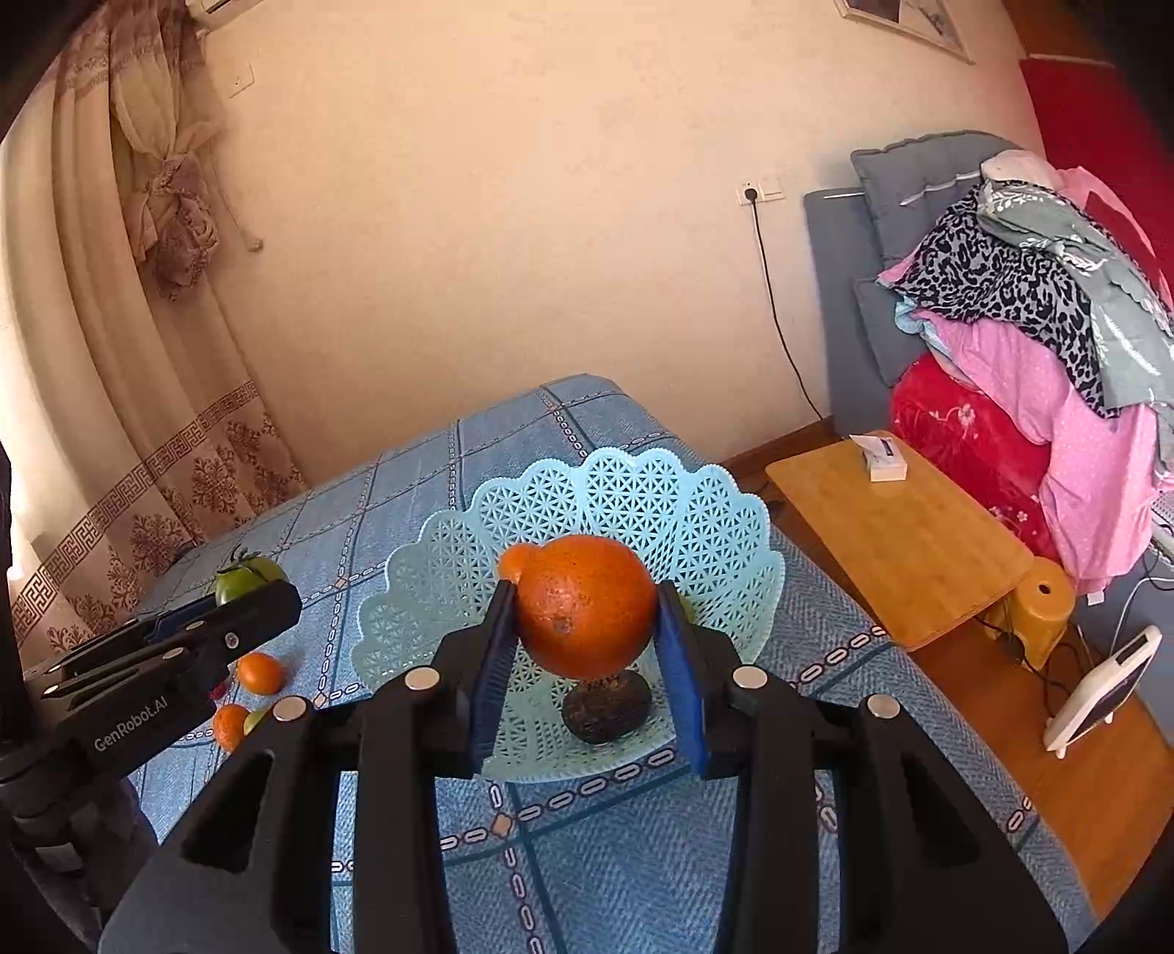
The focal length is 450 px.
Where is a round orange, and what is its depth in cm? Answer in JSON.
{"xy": [585, 591], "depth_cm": 10.6}
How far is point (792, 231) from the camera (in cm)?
113.1
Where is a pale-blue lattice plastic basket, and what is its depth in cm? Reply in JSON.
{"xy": [698, 534], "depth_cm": 24.8}
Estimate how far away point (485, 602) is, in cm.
27.2
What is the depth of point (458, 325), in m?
1.09
